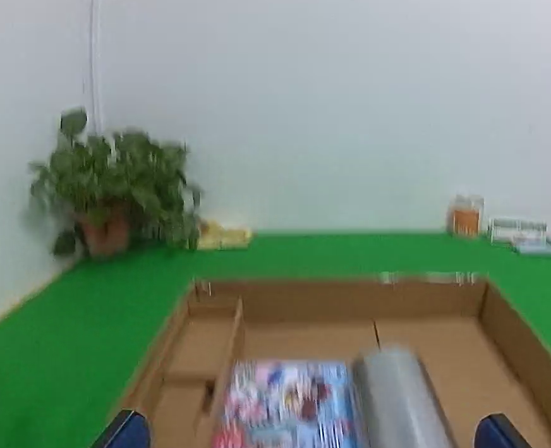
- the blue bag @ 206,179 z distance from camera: Not in view
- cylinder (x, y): 404,416
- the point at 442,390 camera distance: 37.3 cm
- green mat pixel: 55,366
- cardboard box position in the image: 542,360
